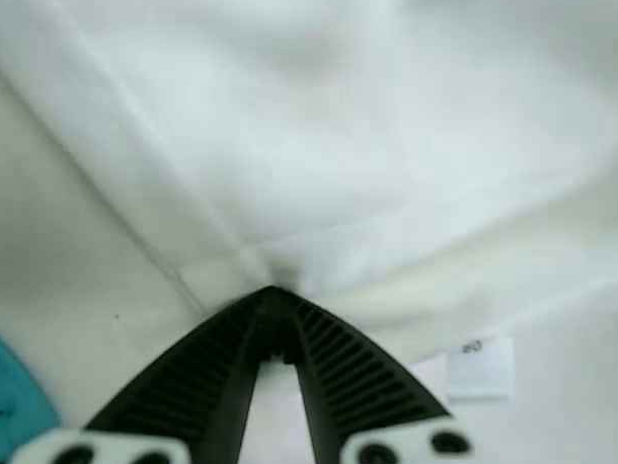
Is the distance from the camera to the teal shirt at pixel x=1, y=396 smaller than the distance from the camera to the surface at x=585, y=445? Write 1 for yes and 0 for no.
1
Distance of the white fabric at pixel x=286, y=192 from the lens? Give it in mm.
130 mm
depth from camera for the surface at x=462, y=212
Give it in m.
0.137 m
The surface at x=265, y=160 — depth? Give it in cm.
12.7 cm
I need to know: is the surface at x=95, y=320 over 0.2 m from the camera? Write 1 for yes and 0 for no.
0
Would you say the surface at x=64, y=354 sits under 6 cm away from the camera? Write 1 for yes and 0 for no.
0
